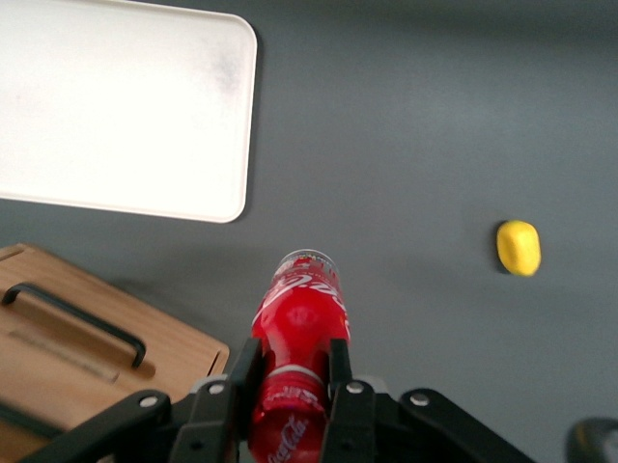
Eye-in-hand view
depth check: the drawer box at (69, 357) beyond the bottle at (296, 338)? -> Yep
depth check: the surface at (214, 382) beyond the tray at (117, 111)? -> Nope
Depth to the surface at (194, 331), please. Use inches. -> About 22.4 in
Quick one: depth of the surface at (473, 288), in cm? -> About 56.6 cm
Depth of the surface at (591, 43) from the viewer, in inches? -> About 19.1 in
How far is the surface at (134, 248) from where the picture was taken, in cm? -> About 54.2 cm
